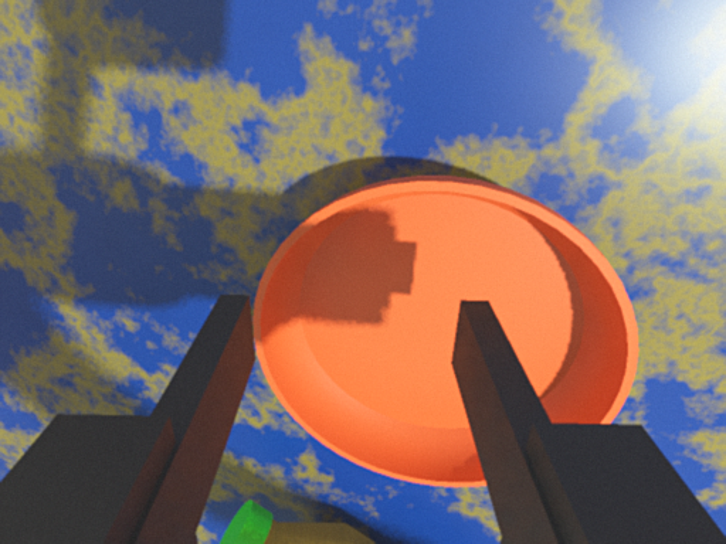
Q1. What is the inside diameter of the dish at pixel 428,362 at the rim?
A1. 12.2 centimetres

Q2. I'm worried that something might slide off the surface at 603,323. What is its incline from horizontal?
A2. 61 deg

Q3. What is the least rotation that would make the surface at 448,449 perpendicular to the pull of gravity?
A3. 64 deg

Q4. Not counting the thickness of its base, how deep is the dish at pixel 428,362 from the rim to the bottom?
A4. 2.1 centimetres

